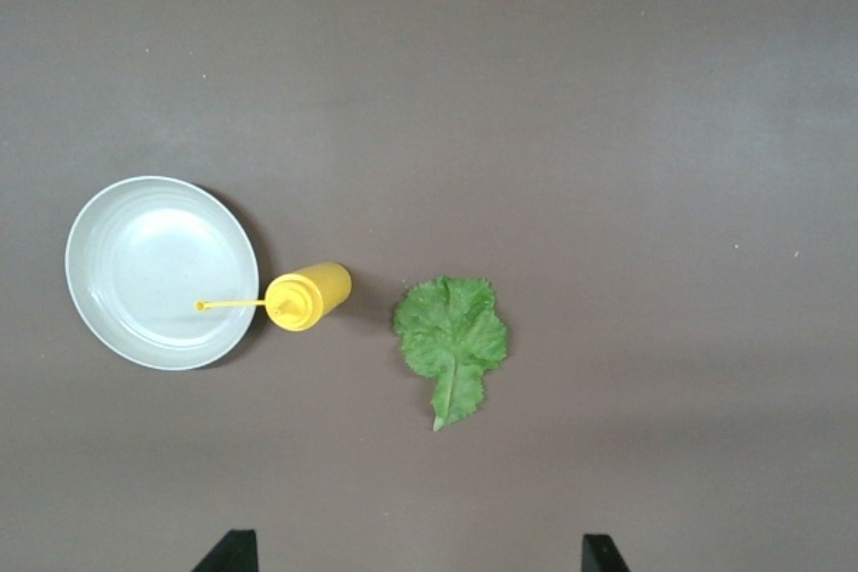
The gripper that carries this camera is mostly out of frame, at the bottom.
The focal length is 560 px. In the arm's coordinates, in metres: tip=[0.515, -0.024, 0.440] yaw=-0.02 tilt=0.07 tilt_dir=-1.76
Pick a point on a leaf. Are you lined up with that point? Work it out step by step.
Leaf: pixel (452, 335)
Going straight down, the gripper lands at: (451, 326)
Offset right in the picture: about 0.001 m
Offset up in the picture: about -0.010 m
Picture right, in the arm's axes = (cos(yaw), sin(yaw)) = (cos(-0.02), sin(-0.02)) = (1.000, -0.020)
Picture up, in the arm's axes = (-sin(yaw), cos(yaw)) = (0.020, 1.000)
Move = offset right * picture right + offset up * picture up = 0.001 * (1.000, -0.020) + (-0.010) * (0.020, 1.000) = (0.001, -0.010) m
Target = tip + move = (0.515, -0.024) + (0.001, -0.010) = (0.516, -0.034) m
Length of the move = sqrt(0.001^2 + (-0.010)^2) = 0.010 m
Lined up (within 0.02 m)? 0.010 < 0.02, so yes
